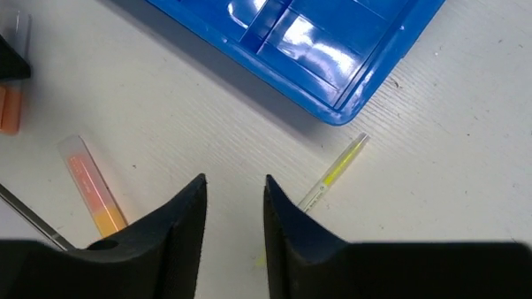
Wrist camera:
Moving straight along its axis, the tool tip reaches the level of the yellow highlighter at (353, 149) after 10 cm.
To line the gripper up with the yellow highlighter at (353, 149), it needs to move 9 cm to the right.
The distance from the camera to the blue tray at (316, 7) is 28 cm.
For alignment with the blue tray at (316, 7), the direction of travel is right.
